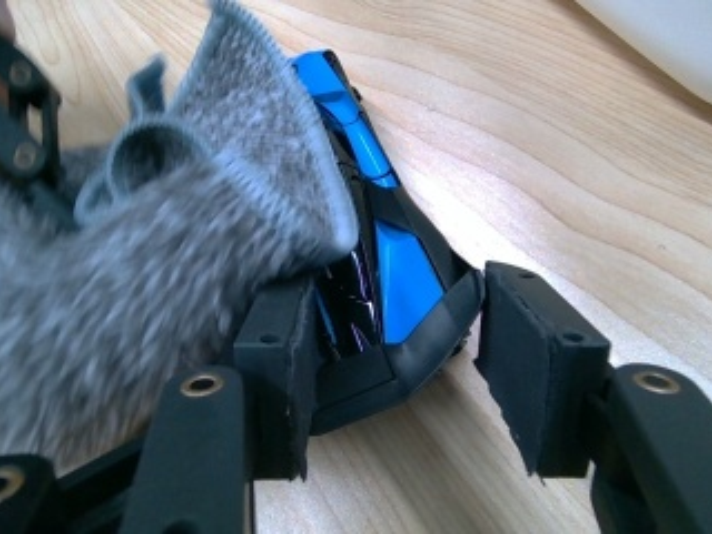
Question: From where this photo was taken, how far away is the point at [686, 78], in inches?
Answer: Roughly 6.0 inches from the viewpoint.

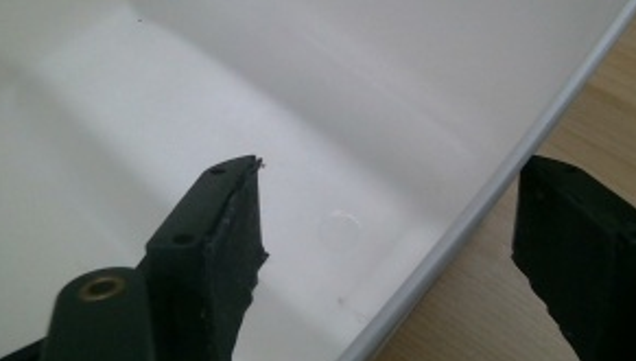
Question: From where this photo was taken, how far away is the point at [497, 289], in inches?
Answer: Roughly 8.2 inches from the viewpoint.

